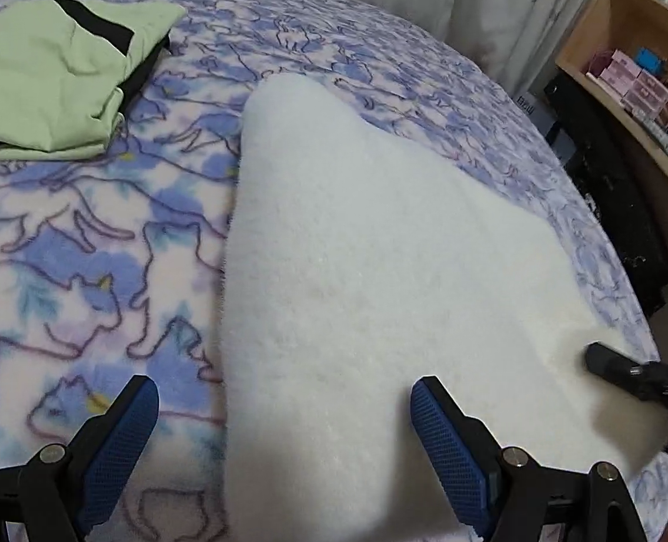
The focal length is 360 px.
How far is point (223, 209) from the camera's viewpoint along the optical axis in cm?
24.2

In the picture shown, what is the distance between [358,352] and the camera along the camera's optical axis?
0.135 m

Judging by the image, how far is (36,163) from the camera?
0.633 feet

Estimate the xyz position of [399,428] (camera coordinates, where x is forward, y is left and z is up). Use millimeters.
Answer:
(121, -25, -57)

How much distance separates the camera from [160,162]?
0.244 metres

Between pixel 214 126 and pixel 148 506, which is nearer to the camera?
pixel 148 506

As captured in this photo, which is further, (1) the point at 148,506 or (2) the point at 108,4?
(2) the point at 108,4

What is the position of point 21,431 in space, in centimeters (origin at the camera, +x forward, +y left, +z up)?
(10.5, 13.8, -7.3)

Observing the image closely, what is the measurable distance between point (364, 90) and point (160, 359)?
43.7cm

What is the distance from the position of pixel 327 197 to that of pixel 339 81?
351 mm

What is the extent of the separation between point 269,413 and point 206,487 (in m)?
0.060

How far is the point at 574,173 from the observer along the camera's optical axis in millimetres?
978

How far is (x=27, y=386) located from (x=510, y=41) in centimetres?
144.1

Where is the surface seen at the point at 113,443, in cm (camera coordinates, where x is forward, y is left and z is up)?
(7.0, 5.3, -4.3)

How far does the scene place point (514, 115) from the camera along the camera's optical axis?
773 mm

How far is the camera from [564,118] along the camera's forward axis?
95.6cm

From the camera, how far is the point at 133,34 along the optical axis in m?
0.270

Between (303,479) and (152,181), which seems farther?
(152,181)

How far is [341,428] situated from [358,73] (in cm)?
52.3

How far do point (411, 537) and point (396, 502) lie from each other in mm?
21

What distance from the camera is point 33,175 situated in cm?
18.6

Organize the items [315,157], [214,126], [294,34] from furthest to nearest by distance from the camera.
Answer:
[294,34], [214,126], [315,157]

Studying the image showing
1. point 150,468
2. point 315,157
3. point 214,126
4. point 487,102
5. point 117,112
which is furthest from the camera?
point 487,102
